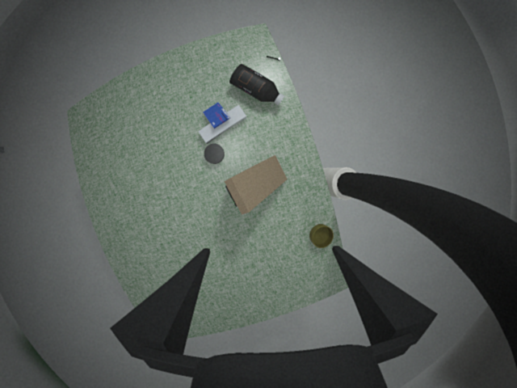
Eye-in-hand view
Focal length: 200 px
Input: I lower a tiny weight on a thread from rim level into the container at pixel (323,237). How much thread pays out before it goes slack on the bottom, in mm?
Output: 24
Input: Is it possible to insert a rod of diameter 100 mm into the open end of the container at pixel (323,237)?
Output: No.
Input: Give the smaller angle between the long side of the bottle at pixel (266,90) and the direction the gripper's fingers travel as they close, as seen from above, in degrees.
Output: 33
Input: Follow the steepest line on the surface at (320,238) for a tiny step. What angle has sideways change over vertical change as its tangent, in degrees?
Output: 89
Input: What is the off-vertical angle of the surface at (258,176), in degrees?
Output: 38
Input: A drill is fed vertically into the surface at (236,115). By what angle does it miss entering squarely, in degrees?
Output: 1
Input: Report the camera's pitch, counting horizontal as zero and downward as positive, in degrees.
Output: 82
